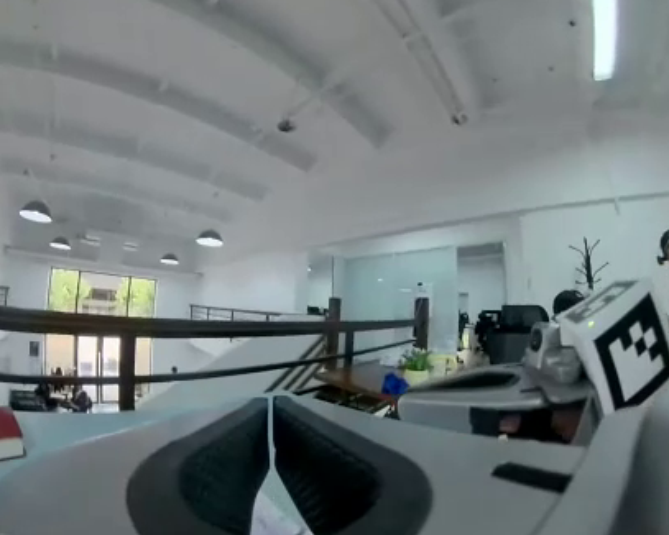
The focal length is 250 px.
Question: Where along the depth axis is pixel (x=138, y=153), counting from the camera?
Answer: 3.29 m

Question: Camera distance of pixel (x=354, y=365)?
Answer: 1.67 m

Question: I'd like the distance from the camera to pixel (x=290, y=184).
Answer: 5.09 m

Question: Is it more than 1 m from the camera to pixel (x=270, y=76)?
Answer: yes

